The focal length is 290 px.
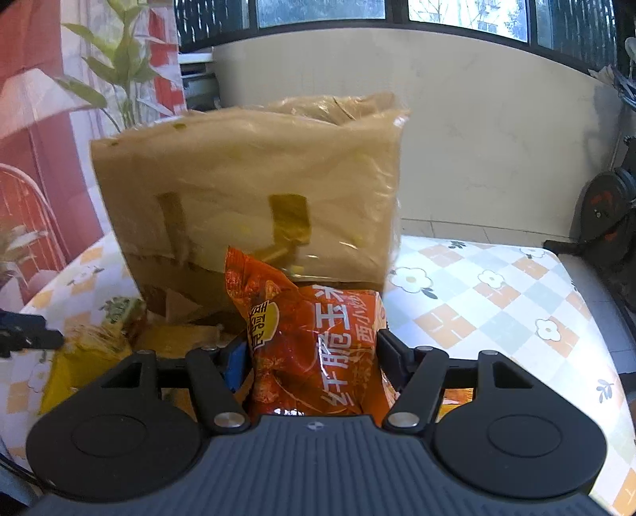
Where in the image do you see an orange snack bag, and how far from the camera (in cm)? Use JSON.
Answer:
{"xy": [314, 318], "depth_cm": 12.3}

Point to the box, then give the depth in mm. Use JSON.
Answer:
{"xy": [247, 191], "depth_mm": 202}

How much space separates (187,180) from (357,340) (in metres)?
0.173

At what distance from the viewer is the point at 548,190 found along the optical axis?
118.3 cm

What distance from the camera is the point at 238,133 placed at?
0.577 ft

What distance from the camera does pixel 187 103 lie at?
3.379 feet

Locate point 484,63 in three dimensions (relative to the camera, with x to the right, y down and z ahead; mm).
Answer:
(757, -891, 943)

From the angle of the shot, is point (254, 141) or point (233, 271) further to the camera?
point (254, 141)

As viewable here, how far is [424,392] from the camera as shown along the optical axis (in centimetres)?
6.7

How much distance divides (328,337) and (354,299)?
2.3cm

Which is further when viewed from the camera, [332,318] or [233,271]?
[233,271]

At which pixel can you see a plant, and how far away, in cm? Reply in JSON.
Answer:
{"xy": [119, 72], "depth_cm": 48.4}

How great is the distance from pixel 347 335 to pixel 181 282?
0.727 ft

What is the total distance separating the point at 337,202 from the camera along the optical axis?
7.49 inches

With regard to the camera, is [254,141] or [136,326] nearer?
[254,141]

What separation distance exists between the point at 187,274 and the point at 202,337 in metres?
0.070

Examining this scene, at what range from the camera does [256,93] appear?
4.084ft

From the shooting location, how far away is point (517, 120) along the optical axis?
1.045 m

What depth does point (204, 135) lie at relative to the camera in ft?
0.596

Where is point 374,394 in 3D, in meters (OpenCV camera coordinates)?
(0.024, 0.054, 0.112)
